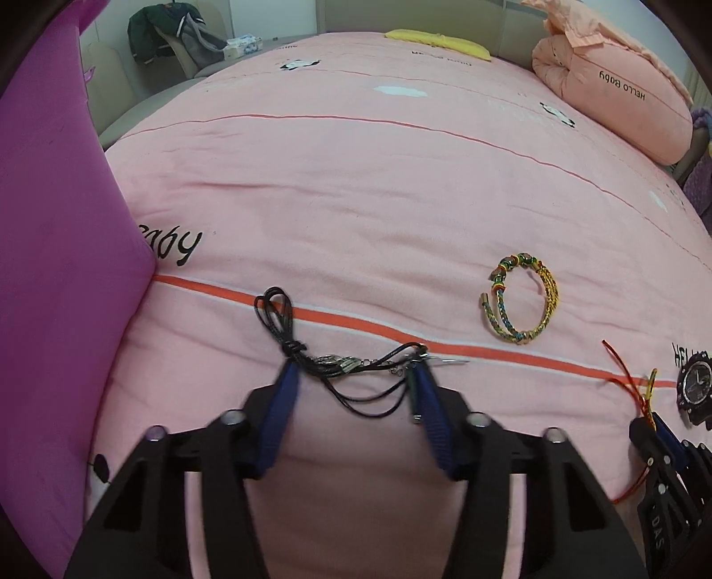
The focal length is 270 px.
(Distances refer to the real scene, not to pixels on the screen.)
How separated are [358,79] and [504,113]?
0.808ft

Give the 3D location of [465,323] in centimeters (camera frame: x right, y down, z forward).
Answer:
(5.4, 1.3, 12.8)

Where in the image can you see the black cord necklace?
(321,361)

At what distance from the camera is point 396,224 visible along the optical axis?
162 millimetres

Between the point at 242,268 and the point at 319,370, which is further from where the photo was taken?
the point at 242,268

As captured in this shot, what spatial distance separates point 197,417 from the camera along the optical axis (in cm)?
10.0

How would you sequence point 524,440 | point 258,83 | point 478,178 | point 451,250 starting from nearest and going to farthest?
point 524,440
point 451,250
point 478,178
point 258,83

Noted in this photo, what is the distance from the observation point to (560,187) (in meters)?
0.207

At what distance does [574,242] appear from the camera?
6.51 inches

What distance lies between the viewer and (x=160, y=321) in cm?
12.5

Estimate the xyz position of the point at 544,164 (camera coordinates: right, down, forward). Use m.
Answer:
(0.215, -0.153, 0.229)

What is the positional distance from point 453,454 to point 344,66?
0.627 m

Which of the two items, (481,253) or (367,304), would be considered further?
(481,253)

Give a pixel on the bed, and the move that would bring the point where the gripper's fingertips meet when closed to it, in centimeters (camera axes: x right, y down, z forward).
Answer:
[356,187], offset (0.0, -11.2, 5.0)

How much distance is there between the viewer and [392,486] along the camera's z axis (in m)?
0.090

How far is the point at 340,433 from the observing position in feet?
0.332

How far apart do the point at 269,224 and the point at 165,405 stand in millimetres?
120

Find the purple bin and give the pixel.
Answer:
(54, 267)

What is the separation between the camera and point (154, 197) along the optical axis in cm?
18.1

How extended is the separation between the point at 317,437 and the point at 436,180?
18.9 centimetres
